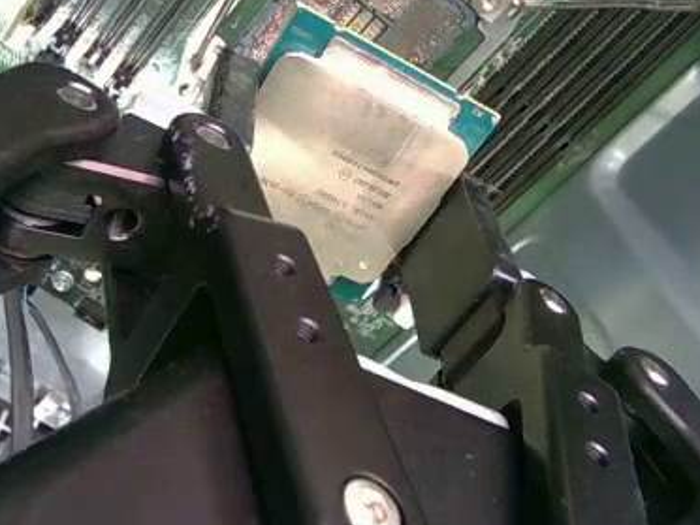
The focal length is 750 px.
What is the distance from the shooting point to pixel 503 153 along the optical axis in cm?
25.2

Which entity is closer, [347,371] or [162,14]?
[347,371]

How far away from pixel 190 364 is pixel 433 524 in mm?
29

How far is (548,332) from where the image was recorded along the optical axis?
0.380 feet

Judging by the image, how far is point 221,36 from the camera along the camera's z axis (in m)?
0.22

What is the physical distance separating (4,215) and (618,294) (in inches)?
6.86

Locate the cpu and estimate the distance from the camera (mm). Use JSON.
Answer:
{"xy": [356, 160], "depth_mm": 139}

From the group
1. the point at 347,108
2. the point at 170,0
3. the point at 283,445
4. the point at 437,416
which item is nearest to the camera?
the point at 283,445

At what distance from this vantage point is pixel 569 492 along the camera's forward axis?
82 mm

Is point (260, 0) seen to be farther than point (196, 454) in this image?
Yes

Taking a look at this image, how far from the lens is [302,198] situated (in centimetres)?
14.2

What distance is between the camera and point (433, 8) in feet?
0.73

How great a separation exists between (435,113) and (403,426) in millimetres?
75

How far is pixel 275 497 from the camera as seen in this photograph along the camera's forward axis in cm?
6.5

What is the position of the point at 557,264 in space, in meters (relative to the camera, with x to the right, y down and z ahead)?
(0.067, 0.000, 0.247)

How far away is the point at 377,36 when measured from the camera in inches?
8.99

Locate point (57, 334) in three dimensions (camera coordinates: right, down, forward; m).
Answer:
(-0.119, 0.029, 0.299)
